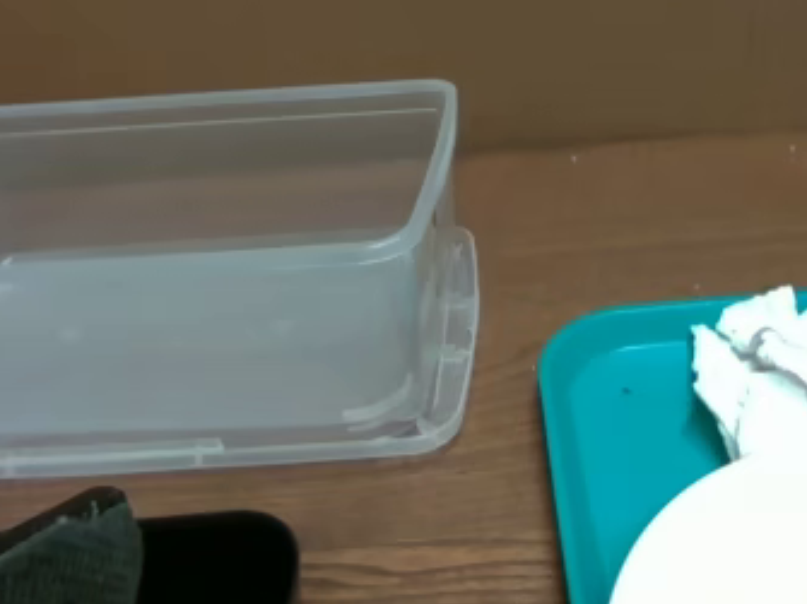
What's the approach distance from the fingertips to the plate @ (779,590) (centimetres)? about 11 cm
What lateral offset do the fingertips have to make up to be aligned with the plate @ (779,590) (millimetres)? right by 86 mm
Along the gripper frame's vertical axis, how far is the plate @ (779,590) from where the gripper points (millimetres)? down by 138 mm
